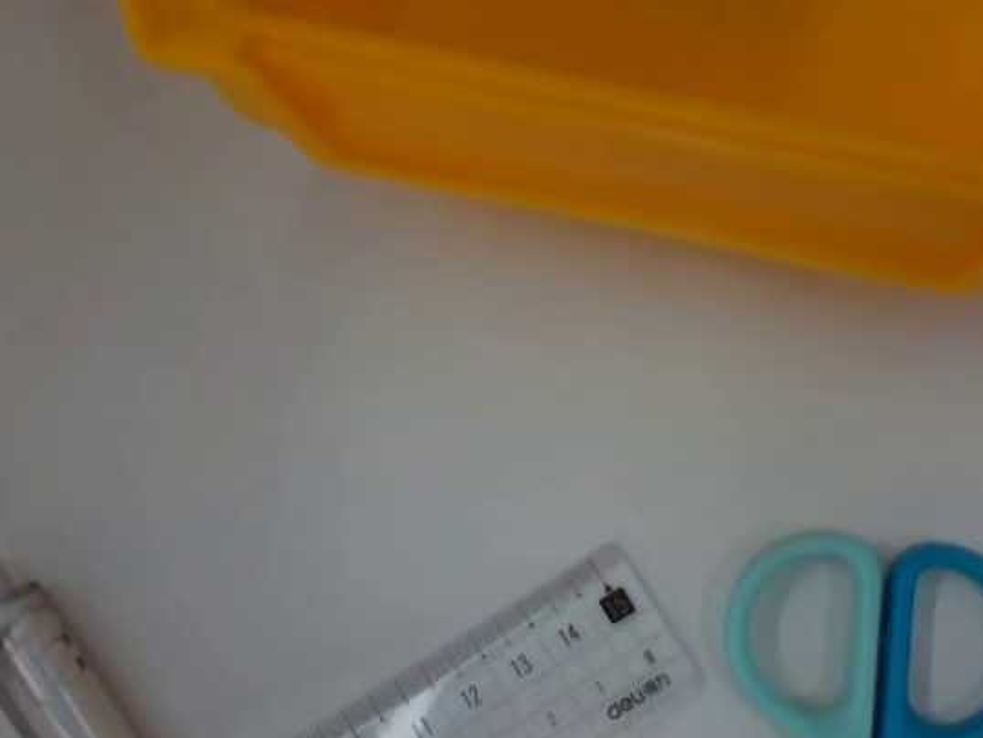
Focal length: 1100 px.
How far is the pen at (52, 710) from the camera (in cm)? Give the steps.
True size ~ 1.6 cm
Opposite edges: (20, 732), (99, 681)
Size in the image = sqrt((99 - 20)**2 + (732 - 681)**2) = 94 px
Distance from the camera = focal length * true size / size in the image = 1100 * 1.6 / 94 = 18.7 cm
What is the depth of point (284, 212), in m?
0.21
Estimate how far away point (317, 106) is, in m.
0.17
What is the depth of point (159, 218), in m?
0.21
